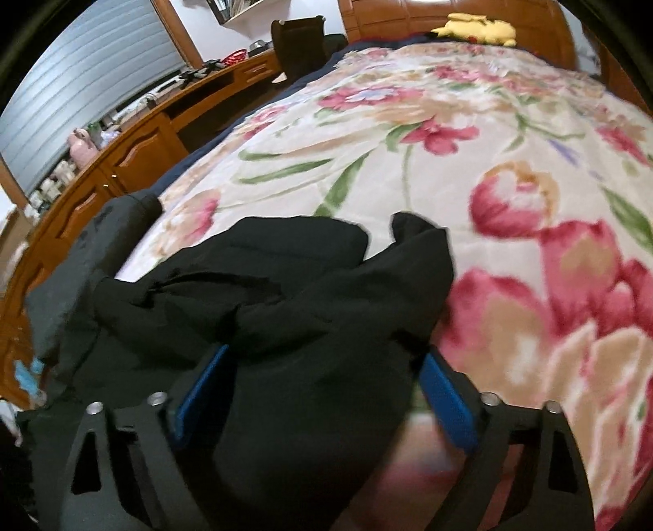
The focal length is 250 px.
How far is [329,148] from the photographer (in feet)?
0.954

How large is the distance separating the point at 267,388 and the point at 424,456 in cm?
8.2

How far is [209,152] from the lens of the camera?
0.469m

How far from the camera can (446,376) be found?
8.8 cm

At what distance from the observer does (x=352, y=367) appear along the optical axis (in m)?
0.105

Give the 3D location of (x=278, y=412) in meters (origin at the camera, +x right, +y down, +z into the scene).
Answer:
(-0.020, 0.062, 0.101)

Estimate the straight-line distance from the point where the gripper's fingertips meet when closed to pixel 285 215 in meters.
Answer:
0.143

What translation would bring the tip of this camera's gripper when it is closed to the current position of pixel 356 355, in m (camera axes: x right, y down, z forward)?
(0.013, -0.001, -0.022)

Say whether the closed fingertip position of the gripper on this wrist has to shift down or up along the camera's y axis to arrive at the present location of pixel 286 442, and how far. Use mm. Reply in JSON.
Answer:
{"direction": "down", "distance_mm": 34}

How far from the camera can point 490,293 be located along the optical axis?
12.7 cm

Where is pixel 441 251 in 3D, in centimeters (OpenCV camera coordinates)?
(6.6, -1.2, 13.4)

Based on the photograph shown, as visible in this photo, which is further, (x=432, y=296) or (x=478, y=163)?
(x=478, y=163)

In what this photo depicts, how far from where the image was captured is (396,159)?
0.239 metres

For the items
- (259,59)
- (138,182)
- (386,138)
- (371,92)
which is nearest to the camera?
(386,138)

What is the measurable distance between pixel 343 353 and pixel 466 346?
6.7 centimetres

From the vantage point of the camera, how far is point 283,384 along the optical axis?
0.109m

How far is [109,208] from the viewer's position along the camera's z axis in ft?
1.038

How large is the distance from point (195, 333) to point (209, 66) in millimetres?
1626

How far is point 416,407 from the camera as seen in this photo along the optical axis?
0.107 metres

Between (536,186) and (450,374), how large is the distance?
18.3 centimetres

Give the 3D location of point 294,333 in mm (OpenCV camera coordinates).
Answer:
(-14, 28, 118)

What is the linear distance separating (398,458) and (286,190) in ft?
0.830

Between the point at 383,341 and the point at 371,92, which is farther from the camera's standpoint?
the point at 371,92

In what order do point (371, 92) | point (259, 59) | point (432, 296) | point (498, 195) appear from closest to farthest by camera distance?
point (432, 296) < point (498, 195) < point (371, 92) < point (259, 59)

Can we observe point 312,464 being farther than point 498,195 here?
No

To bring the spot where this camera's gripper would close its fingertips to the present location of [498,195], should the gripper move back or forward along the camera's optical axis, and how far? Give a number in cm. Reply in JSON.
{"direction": "forward", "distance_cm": 3.6}
